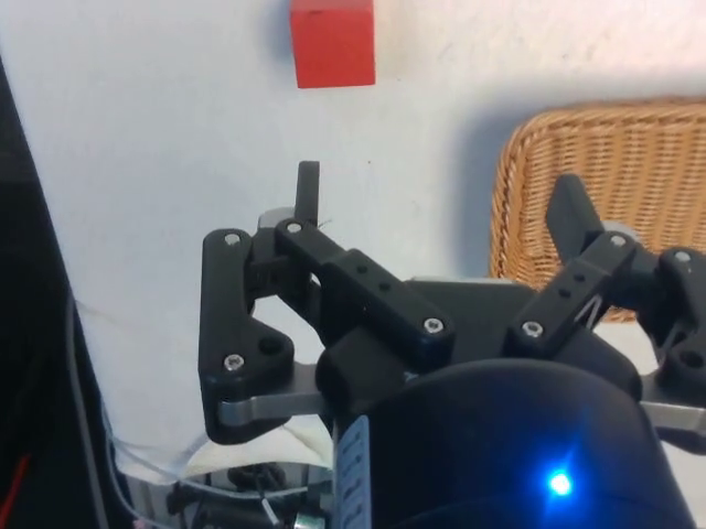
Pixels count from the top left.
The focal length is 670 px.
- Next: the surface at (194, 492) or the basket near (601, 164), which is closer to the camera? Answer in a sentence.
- Of the basket near (601, 164) and the surface at (194, 492), the one nearer the lens is the basket near (601, 164).
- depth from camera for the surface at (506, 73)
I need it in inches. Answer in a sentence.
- Relative to the camera, the surface at (506, 73) sits at a depth of 18.6 inches.
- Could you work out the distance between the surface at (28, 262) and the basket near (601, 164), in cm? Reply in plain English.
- Straight-line distance, the surface at (28, 262) to the basket near (601, 164): 90.3 centimetres.
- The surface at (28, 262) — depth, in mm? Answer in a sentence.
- The estimated depth of the surface at (28, 262) from the camera is 1071 millimetres.
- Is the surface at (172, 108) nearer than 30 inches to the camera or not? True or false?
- true
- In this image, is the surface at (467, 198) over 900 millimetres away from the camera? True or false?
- false
